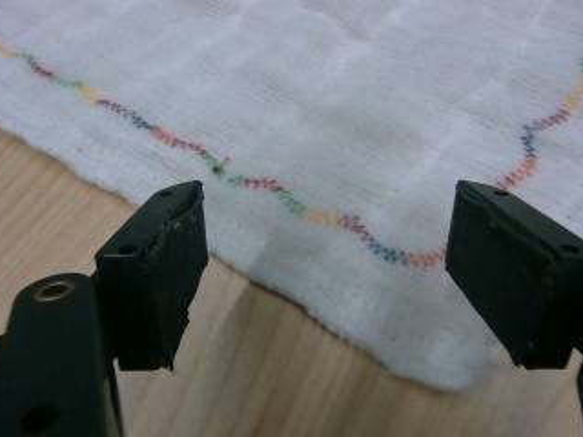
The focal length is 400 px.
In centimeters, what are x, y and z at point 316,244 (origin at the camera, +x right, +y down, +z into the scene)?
(0.8, 0.8, 12.6)

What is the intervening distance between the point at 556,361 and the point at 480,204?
0.111 feet

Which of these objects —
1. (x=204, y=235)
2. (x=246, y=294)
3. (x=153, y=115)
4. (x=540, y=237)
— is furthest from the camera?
(x=153, y=115)

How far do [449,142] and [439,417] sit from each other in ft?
0.288

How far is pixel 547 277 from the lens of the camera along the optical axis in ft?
0.222

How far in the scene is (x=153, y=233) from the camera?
3.03 inches

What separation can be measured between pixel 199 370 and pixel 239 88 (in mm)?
101

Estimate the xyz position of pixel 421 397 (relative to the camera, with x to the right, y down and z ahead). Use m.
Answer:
(0.036, 0.049, 0.107)

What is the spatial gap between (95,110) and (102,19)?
48mm

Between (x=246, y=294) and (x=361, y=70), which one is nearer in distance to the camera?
(x=246, y=294)

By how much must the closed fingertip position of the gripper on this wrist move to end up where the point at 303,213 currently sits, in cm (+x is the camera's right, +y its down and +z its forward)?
(-0.9, -0.4, 1.9)

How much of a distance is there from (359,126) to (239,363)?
8.9cm

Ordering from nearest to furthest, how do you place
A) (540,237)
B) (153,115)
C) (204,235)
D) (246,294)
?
(540,237)
(204,235)
(246,294)
(153,115)

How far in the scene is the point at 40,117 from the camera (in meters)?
0.152

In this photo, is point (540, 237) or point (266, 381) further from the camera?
point (266, 381)

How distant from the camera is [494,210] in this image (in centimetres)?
8.3

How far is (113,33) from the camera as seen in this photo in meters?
0.166

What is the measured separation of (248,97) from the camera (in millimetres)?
149

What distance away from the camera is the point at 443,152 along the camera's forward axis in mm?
136

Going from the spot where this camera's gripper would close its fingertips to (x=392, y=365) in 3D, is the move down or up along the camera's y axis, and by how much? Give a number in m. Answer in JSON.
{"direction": "down", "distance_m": 0.039}

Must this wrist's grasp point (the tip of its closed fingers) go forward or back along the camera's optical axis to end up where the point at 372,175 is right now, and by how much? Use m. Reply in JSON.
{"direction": "forward", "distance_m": 0.023}

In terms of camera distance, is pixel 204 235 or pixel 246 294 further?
pixel 246 294

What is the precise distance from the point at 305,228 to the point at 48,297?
0.076 metres

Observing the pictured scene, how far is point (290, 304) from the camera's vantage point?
0.119 m

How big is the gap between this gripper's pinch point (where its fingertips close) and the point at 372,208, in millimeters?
23

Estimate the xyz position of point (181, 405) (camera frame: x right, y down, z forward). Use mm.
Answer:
(-31, 52, 110)

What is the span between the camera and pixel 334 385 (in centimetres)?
11.0
